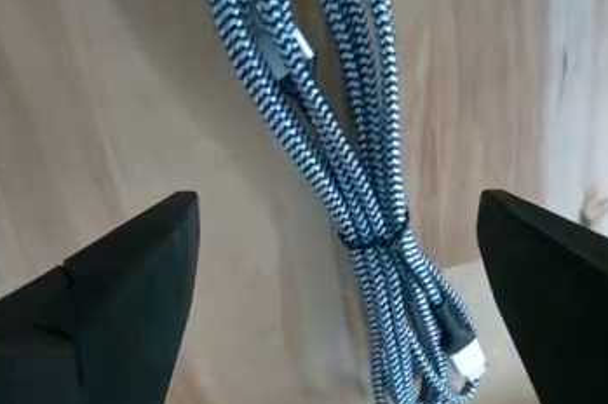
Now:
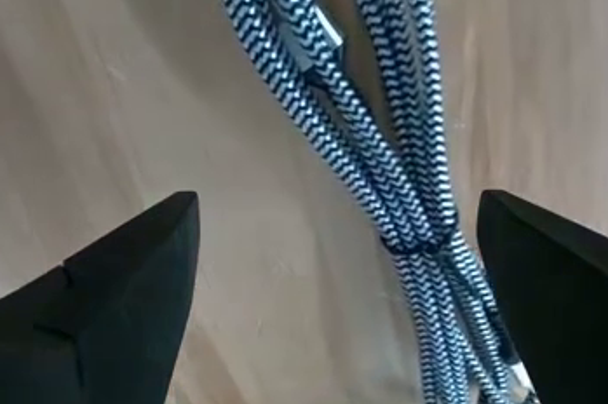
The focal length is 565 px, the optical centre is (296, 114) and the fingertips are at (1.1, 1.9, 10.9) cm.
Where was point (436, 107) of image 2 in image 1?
[393, 115]
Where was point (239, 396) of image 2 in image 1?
[200, 391]
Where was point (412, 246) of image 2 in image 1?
[367, 241]
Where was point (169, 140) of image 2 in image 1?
[151, 138]
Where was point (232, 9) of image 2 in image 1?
[220, 20]
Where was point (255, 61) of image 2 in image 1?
[237, 68]
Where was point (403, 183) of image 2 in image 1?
[362, 183]
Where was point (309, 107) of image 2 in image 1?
[283, 111]
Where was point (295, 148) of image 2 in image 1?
[265, 148]
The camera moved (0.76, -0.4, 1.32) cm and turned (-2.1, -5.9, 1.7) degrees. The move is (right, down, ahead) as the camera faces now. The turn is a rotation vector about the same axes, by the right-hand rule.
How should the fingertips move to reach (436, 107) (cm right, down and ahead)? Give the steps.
Match in image 1: (393, 115)
Lens distortion: small
Corrected for the turn = (393, 115) rotated by (2.1, 5.9, -1.7) degrees = (454, 90)
Shift in x = 454 − 436 = 18 px
Pixels from centre = 454 − 296 = 158 px
Depth = (focal length × move right − pixels from centre × move ahead) ÷ shift = (565 × 0.76 − 158 × 1.32) ÷ 18 = (429.4 − 208.56) ÷ 18 = 220.84 ÷ 18 = 12.3 cm
Right of the camera = (x − centre x) × depth ÷ focal length = (436 − 296) × 12.3 ÷ 565 = 3.0 cm
Down from the camera = (y − centre y) × depth ÷ focal length = (107 − 114) × 12.3 ÷ 565 = -0.2 cm
Offset = (right, down, depth) − fingertips = (3.0, -0.2, 12.3) − (1.1, 1.9, 10.9) = (1.9, -2.1, 1.4) cm
If I closed now, would that point be between the fingertips? no
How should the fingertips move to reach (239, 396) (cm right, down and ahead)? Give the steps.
Match in image 1: (200, 391)
Lens distortion: small
Corrected for the turn = (200, 391) rotated by (2.1, 5.9, -1.7) degrees = (268, 365)
Shift in y = 365 − 396 = -31 px
Pixels from centre = 365 − 114 = 251 px
Depth = (focal length × move down − pixels from centre × move ahead) ÷ shift = (565 × (-0.4) − 251 × 1.32) ÷ (-31) = (-226 − 331.32) ÷ (-31) = -557.32 ÷ (-31) = 18.0 cm
Right of the camera = (x − centre x) × depth ÷ focal length = (239 − 296) × 18.0 ÷ 565 = -1.8 cm
Down from the camera = (y − centre y) × depth ÷ focal length = (396 − 114) × 18.0 ÷ 565 = 9.0 cm
Offset = (right, down, depth) − fingertips = (-1.8, 9.0, 18.0) − (1.1, 1.9, 10.9) = (-2.9, 7.1, 7.1) cm
If I closed now, would that point be between the fingertips? no
